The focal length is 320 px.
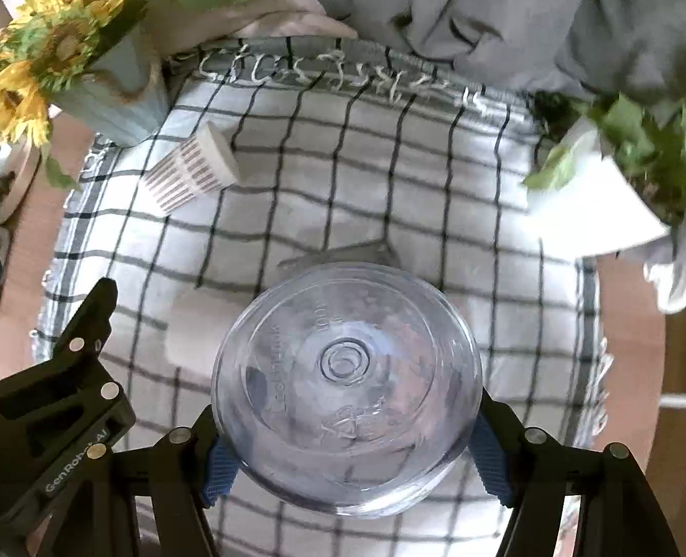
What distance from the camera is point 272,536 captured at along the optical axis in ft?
0.755

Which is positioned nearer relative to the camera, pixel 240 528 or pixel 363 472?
pixel 363 472

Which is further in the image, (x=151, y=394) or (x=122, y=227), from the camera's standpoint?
(x=122, y=227)

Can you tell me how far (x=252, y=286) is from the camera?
0.944ft

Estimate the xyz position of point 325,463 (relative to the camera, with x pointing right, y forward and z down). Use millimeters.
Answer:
(-6, 78, 52)

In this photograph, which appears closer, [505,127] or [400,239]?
[400,239]

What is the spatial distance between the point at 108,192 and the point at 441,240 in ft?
1.318

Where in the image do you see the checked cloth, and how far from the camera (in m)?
(403, 184), 0.317 m

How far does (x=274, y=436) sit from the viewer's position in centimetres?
8.2

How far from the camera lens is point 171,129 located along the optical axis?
0.328 meters

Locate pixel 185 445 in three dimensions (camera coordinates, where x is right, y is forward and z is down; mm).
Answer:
(-43, 69, 45)

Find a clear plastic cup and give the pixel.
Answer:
(347, 388)

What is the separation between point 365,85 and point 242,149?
0.564ft

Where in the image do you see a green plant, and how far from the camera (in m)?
(604, 193), 0.185 m

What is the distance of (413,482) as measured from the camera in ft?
0.247

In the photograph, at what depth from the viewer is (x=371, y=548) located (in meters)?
0.230

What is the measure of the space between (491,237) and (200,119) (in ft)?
1.218

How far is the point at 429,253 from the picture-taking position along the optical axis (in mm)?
302

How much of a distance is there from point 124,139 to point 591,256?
609 millimetres

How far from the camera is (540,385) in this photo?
27.2cm
